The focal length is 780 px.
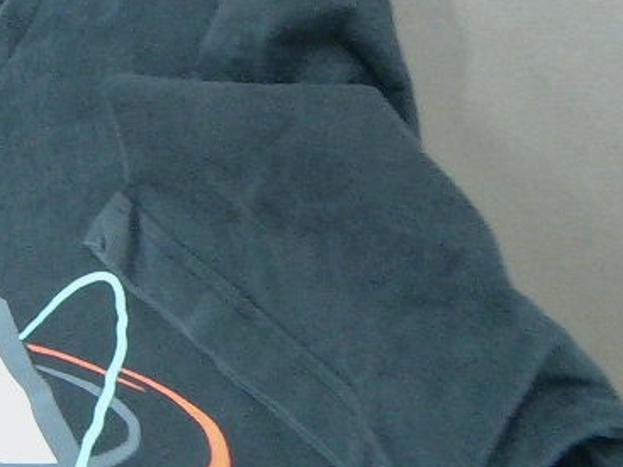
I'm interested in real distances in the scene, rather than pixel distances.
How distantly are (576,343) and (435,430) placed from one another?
0.048 metres

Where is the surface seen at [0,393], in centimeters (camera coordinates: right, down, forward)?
(-12.9, 6.7, 33.6)

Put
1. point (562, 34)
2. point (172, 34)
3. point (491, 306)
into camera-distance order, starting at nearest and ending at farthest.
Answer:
point (491, 306) → point (562, 34) → point (172, 34)

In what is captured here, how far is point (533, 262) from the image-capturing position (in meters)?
0.249

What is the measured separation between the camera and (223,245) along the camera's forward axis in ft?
0.947

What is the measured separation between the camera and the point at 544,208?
0.249 m

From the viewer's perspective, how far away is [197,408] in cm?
29.6

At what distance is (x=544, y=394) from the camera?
8.69 inches

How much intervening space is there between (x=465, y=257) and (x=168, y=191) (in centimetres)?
12.2

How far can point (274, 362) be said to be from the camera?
276mm

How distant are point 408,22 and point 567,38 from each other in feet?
0.183

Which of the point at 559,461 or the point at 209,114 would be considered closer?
the point at 559,461

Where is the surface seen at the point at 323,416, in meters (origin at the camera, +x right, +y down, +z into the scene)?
(0.004, 0.062, 0.268)

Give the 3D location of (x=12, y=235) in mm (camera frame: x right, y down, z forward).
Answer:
(-126, 1, 339)

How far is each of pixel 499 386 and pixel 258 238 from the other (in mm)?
100

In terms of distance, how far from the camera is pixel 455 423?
225 mm

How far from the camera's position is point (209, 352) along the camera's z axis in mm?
290

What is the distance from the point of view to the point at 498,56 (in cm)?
26.0

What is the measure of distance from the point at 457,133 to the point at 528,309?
2.82 inches

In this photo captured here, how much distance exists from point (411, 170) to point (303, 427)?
99 millimetres

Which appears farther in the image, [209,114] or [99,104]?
[99,104]

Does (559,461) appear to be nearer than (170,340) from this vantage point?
Yes

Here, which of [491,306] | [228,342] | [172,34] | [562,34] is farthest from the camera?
[172,34]
